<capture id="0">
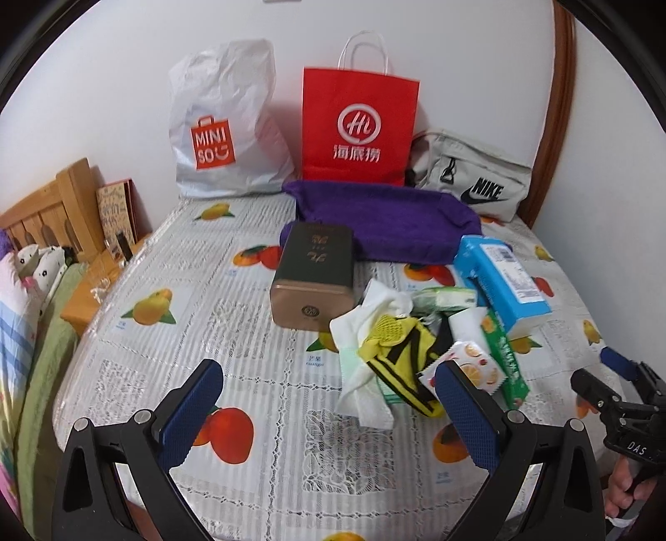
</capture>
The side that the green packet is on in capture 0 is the right.
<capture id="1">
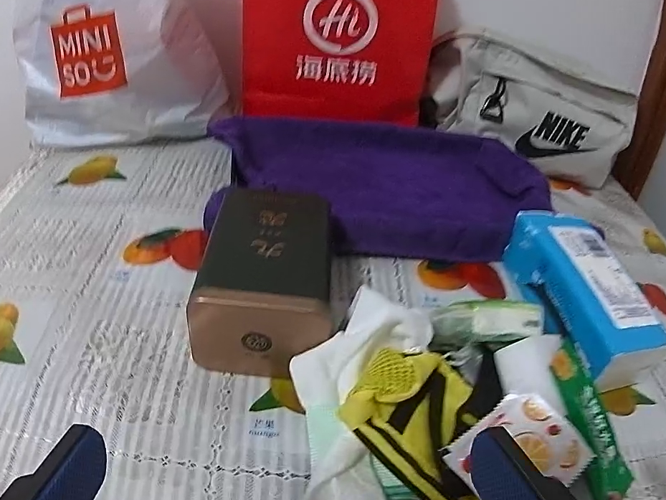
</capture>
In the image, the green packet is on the right.
